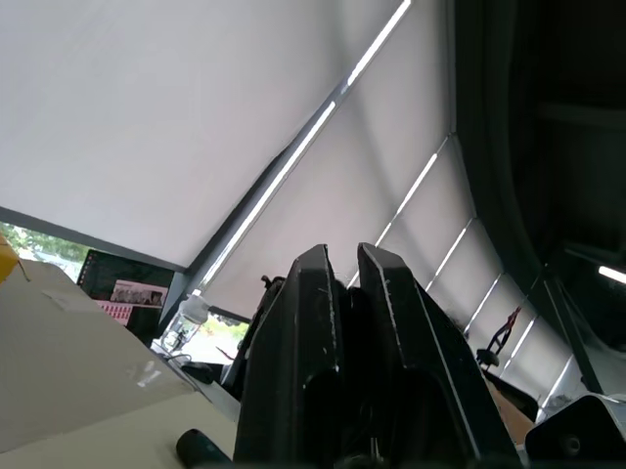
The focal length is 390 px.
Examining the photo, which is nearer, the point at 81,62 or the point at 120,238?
the point at 81,62

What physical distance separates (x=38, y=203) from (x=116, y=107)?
281 millimetres

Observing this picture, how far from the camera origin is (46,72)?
2.489 ft

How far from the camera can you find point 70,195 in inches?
36.62

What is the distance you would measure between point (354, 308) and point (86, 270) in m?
0.891

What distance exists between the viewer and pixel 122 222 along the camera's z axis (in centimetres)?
112.1

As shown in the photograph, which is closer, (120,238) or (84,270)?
(84,270)

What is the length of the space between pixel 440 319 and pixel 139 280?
1030mm

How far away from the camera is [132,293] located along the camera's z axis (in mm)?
968

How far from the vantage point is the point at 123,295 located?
0.939m

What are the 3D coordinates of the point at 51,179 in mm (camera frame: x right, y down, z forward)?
(-590, -124, 869)

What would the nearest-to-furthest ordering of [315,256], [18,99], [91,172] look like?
[315,256] < [18,99] < [91,172]

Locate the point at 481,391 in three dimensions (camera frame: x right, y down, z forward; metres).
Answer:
(0.026, 0.024, 0.060)

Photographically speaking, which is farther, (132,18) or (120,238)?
(120,238)

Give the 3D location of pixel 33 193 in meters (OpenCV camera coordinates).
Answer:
(-0.613, -0.089, 0.845)

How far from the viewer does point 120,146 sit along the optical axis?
3.224 feet

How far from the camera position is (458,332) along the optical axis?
6.5cm

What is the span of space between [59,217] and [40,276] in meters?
0.286

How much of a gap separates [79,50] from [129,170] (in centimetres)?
33.3

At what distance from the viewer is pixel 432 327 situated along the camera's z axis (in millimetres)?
64

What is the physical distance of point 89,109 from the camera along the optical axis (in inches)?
34.11

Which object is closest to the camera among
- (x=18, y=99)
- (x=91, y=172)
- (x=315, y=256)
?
(x=315, y=256)

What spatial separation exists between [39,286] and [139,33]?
58.2 centimetres
